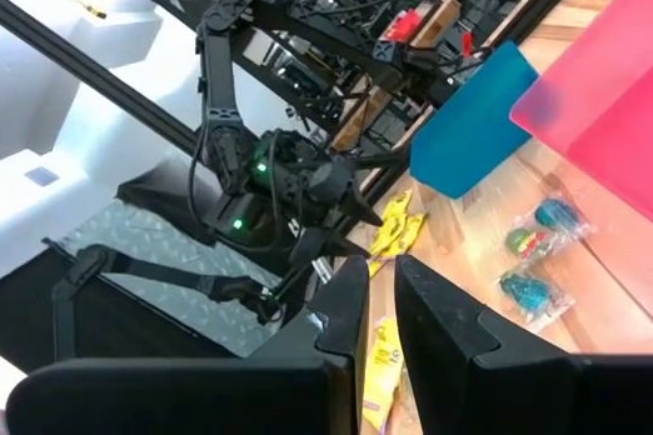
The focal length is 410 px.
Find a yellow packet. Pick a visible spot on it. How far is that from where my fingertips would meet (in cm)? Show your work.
Where the fingertips would meet: pixel (390, 278), depth ~ 10.9 cm
Yellow packet: pixel (409, 235), depth ~ 55.9 cm
Forward = object depth - fingertip depth = 55.9 - 10.9 = 45.0 cm
Right of the fingertips ~ 6.9 cm
Down from the fingertips ~ 1.8 cm
Straight-line distance = sqrt(forward**2 + right**2 + down**2) = sqrt(45.0**2 + 6.9**2 + 1.8**2) = 45.6 cm
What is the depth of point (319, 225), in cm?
55.9
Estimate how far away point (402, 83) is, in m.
0.688
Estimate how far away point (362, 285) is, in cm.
8.6
